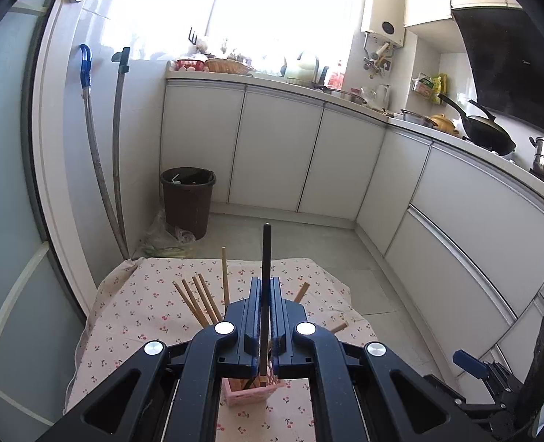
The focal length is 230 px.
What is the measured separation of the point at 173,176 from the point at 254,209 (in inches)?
19.78

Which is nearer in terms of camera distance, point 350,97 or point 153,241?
point 153,241

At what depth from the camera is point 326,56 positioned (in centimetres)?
136.3

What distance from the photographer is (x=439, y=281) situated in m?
0.69

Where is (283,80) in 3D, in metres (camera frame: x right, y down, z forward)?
(0.083, -0.973, 1.349)

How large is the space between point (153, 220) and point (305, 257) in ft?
2.65

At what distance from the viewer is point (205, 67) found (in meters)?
0.97

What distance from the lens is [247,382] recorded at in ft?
0.86

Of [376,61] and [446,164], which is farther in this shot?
[376,61]

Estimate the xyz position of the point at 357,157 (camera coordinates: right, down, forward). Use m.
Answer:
(0.490, -0.365, 1.195)

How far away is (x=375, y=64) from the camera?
4.331ft

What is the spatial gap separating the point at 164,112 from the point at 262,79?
513 mm

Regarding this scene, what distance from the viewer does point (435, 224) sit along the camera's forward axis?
29.89 inches

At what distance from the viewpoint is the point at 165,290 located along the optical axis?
445 millimetres

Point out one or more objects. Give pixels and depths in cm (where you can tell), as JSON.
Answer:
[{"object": "black chopstick", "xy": [266, 268]}, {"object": "pink lattice utensil holder", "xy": [247, 392], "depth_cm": 22.0}]

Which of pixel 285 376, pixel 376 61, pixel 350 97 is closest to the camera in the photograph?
pixel 285 376

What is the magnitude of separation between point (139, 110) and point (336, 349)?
964mm

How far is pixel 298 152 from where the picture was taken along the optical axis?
45.40 inches
